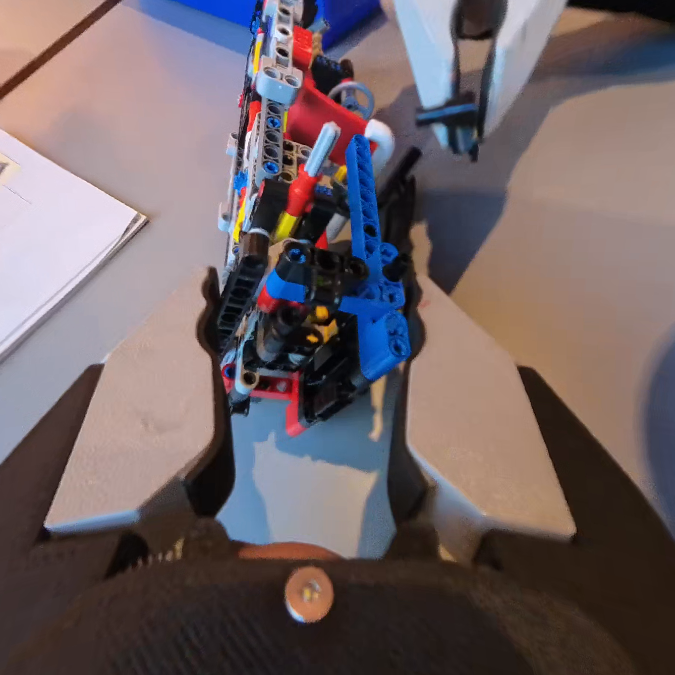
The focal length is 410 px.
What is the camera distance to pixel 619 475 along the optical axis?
73 millimetres

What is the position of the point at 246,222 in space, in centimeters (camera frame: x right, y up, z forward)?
(-2.8, 3.5, 11.9)

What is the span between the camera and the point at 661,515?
0.555 ft

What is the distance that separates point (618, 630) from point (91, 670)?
0.062 metres

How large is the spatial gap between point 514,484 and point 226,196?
242mm

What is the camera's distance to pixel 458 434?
78 mm

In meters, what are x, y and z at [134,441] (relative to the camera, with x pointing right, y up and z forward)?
(-0.037, -0.018, 0.073)

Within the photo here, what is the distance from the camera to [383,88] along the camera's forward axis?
0.288m

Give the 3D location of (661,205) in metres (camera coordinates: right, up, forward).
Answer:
(0.174, 0.073, 0.227)

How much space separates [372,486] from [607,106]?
0.904 feet

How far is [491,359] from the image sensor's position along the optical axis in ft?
0.313

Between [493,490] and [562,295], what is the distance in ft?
0.562

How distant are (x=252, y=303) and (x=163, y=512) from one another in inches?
3.15

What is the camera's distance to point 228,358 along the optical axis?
149 mm

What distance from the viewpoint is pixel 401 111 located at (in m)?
0.276

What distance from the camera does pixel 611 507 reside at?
0.224ft

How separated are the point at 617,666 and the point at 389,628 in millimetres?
26

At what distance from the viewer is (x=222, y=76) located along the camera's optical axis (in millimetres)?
312
